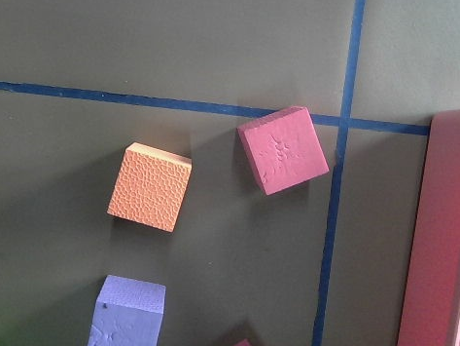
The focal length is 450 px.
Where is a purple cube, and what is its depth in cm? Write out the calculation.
Position in the image: (129, 304)
Endpoints: (95, 313), (159, 326)
Size in the image = sqrt((159 - 95)**2 + (326 - 313)**2) = 65 px
Actual size ~ 5.9 cm
Depth = focal length * actual size / size in the image = 450 * 5.9 / 65 = 40.8 cm
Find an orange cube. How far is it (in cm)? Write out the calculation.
Position in the image: (153, 177)
Endpoints: (118, 177), (183, 196)
Size in the image = sqrt((183 - 118)**2 + (196 - 177)**2) = 68 px
Actual size ~ 6.0 cm
Depth = focal length * actual size / size in the image = 450 * 6.0 / 68 = 39.7 cm
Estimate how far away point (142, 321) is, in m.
0.400
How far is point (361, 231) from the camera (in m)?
0.461
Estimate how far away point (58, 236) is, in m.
0.454
